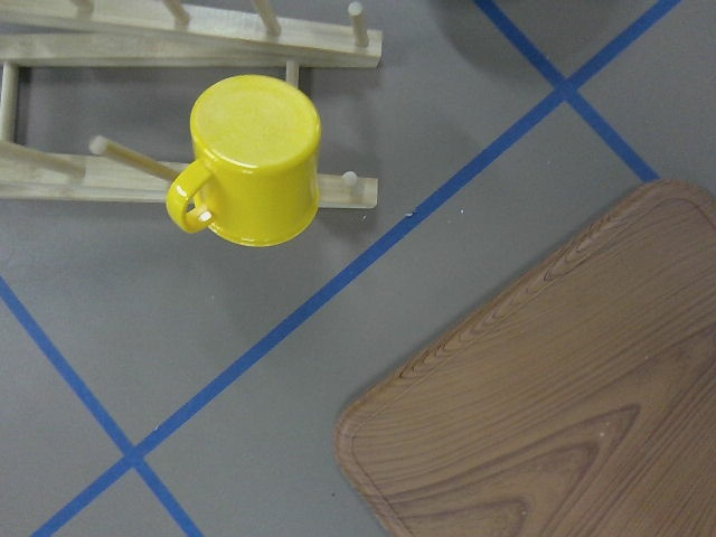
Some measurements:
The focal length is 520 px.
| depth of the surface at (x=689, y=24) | 13.7 inches |
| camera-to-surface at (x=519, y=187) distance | 13.9 inches |
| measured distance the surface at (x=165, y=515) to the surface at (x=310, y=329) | 6.6 inches |
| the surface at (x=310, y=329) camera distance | 14.3 inches |
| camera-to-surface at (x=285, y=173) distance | 10.2 inches |
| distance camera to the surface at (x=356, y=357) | 14.1 inches |
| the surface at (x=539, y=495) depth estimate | 13.2 inches |
